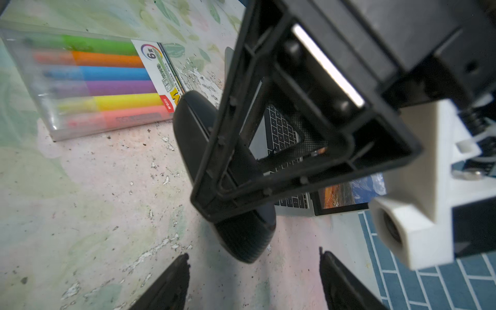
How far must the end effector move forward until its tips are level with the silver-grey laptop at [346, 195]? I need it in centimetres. 20.4
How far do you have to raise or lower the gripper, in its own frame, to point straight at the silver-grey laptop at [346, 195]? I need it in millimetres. 114 down
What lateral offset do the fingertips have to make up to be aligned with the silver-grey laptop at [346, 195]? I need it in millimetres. 178 to the right
